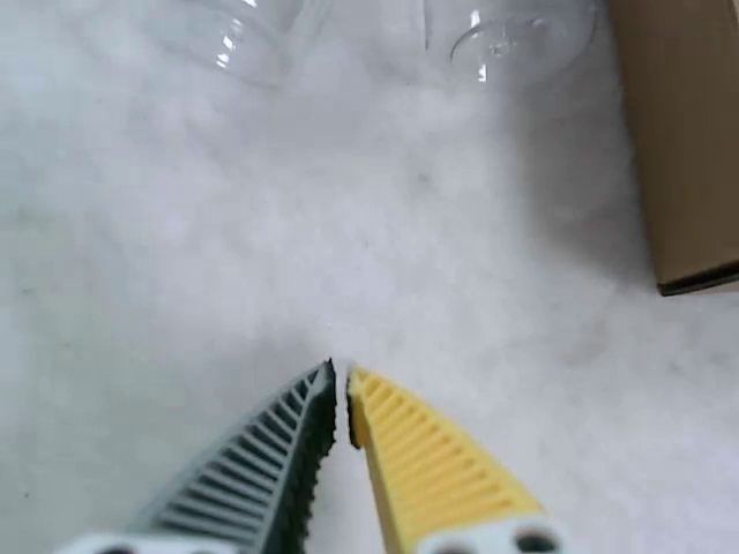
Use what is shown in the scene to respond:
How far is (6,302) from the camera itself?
18.0 cm

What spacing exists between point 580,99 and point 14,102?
0.20 metres

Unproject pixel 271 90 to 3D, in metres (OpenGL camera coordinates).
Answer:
(-0.035, 0.066, -0.184)

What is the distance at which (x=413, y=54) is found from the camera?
0.587 feet

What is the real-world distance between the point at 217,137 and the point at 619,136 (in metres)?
0.14

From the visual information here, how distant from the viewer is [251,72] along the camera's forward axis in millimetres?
185

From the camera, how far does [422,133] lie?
0.18 m

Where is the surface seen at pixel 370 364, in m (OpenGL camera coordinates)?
(-0.001, -0.028, -0.167)

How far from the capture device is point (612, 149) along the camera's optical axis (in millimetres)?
170

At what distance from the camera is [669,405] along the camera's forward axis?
15.7 cm

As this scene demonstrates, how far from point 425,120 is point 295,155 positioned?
4.6 cm

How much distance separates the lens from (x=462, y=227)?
6.67 inches

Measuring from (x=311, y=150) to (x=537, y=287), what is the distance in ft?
0.29

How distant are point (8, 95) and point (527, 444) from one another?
0.22 meters

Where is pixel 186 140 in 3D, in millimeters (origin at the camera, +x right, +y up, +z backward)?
(-66, 49, -185)

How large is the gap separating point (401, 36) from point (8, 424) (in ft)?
0.61

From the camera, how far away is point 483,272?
16.8cm

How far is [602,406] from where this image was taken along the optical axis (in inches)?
6.23
